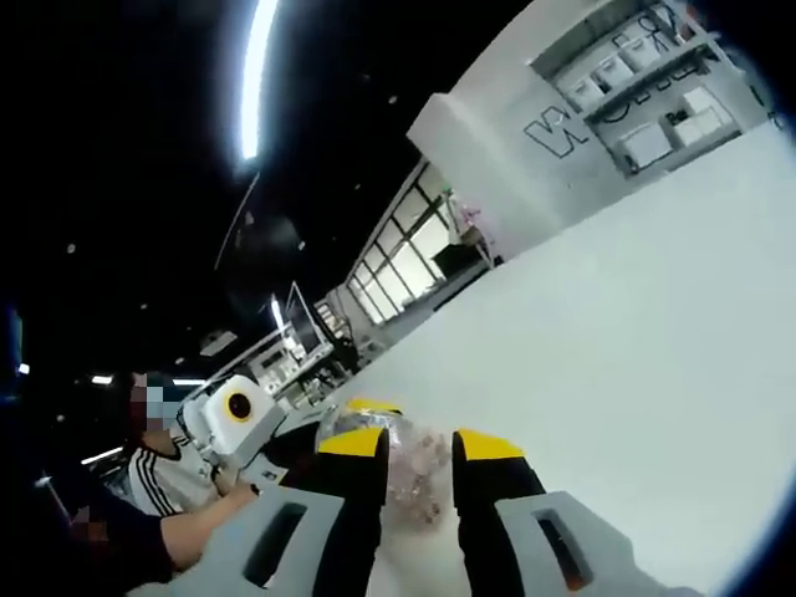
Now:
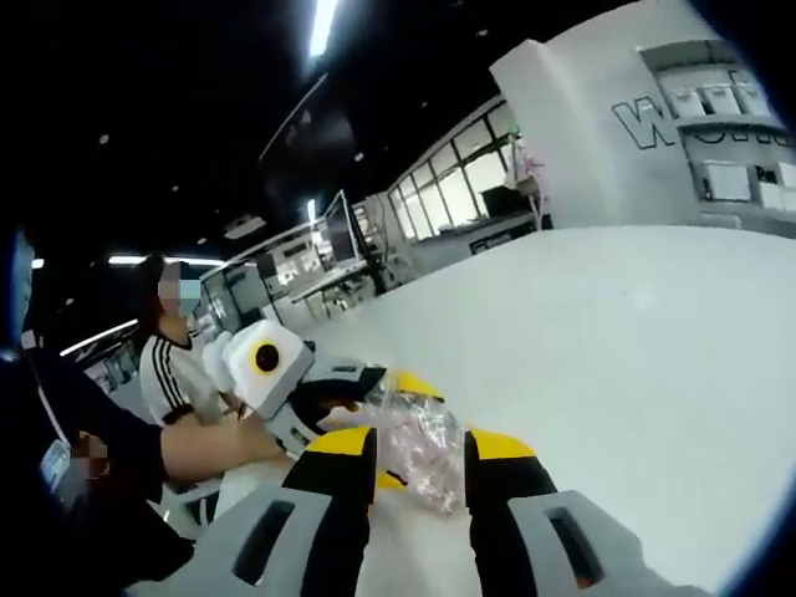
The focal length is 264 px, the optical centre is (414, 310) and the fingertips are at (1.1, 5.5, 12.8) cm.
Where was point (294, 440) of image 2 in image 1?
[267, 481]
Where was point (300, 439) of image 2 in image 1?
[272, 479]
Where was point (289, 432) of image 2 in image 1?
[263, 475]
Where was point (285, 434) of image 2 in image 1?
[259, 478]
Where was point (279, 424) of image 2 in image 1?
[253, 470]
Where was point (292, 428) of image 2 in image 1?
[266, 471]
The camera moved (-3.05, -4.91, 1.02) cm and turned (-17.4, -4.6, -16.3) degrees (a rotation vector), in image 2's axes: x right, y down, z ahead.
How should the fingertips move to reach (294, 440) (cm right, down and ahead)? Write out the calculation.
In image 1: (267, 481)
Lens distortion: too large to triangulate
Depth ~ 17.0 cm
Right of the camera ~ -9.2 cm
Down from the camera ~ 10.0 cm
From the fingertips = (right, down, depth) - fingertips = (-9.2, 10.0, 17.0) - (1.1, 5.5, 12.8) = (-10.3, 4.5, 4.2) cm
Is that point where the fingertips would close? no
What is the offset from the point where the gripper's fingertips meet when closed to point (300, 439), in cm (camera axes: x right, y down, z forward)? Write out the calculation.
In image 1: (272, 479)
Lens distortion: too large to triangulate
Depth ~ 17.0 cm
Right of the camera ~ -8.7 cm
Down from the camera ~ 9.8 cm
From the fingertips = (right, down, depth) - fingertips = (-8.7, 9.8, 17.0) - (1.1, 5.5, 12.8) = (-9.8, 4.3, 4.2) cm
Is that point where the fingertips would close? no
